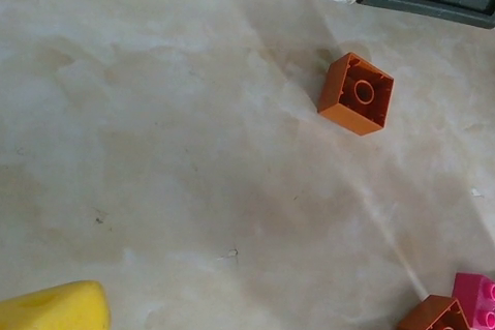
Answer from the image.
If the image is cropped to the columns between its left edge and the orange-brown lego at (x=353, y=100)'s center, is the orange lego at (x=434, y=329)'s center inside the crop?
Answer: no
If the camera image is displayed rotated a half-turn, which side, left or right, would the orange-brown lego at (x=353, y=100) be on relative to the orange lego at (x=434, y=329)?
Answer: right
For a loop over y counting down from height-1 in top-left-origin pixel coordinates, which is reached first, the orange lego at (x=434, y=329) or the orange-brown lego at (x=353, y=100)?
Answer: the orange lego
